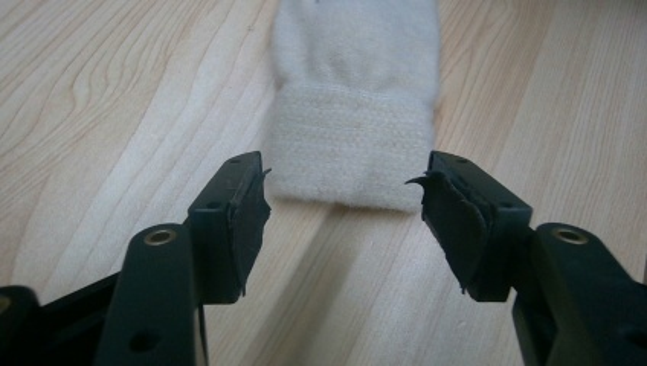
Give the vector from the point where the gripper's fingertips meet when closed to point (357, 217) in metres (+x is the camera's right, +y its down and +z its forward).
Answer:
(0.011, 0.020, 0.044)

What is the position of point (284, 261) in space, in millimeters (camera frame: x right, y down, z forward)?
(-17, 33, 141)

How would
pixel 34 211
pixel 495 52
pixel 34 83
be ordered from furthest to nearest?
1. pixel 495 52
2. pixel 34 83
3. pixel 34 211

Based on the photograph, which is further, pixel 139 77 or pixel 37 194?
pixel 139 77

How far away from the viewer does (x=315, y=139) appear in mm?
147

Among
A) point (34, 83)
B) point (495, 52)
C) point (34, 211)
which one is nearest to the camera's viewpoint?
point (34, 211)

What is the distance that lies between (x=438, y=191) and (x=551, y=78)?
156 mm

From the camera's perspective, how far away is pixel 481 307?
14.4 centimetres

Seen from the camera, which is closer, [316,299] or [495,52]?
[316,299]

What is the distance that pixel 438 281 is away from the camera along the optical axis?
0.479 ft

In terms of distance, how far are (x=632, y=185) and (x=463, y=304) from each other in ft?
0.393

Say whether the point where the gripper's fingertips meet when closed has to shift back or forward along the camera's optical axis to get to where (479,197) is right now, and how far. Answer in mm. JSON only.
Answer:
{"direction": "back", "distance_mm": 30}

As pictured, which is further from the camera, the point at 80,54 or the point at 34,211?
the point at 80,54

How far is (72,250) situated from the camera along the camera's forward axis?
0.133 m

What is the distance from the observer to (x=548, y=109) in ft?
0.612

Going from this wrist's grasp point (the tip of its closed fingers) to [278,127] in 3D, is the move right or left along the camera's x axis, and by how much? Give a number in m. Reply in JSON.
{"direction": "left", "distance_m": 0.025}

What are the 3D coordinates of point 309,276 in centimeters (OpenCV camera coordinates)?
(-0.6, 4.0, 14.0)

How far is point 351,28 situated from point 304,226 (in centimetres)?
10.3

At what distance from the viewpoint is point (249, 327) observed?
13.1 cm

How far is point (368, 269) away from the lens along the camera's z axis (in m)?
0.144

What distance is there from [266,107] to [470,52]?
126 mm

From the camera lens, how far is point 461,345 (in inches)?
5.41

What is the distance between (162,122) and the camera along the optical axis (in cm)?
15.8

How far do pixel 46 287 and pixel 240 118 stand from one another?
4.12 inches

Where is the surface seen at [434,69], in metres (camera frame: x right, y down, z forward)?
(0.057, -0.059, 0.172)

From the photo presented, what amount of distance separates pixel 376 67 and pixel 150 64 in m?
0.114

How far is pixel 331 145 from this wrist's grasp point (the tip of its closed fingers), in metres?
0.041
